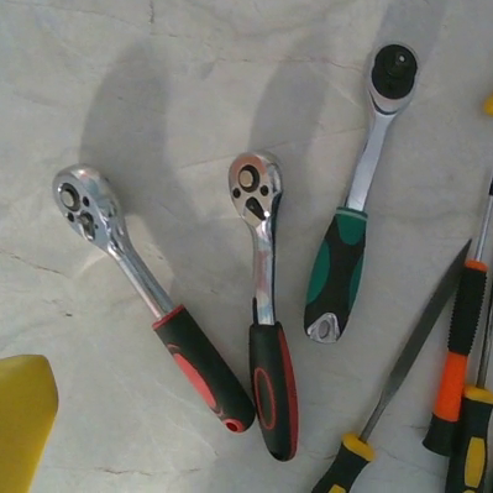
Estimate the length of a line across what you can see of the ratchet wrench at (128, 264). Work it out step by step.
Real span ~ 14.7 cm
Opposite edges: (66, 169), (238, 431)
Span in the image = sqrt((238 - 66)**2 + (431 - 169)**2) = 313 px
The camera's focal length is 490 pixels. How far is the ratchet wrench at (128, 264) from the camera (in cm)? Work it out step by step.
Distance from the camera = focal length * real span / span in the image = 490 * 14.7 / 313 = 23.0 cm
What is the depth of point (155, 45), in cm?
25.3
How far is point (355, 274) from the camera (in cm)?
23.4
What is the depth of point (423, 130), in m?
0.256
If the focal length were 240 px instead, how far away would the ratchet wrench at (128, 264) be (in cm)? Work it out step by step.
Distance from the camera = focal length * real span / span in the image = 240 * 14.7 / 313 = 11.3 cm
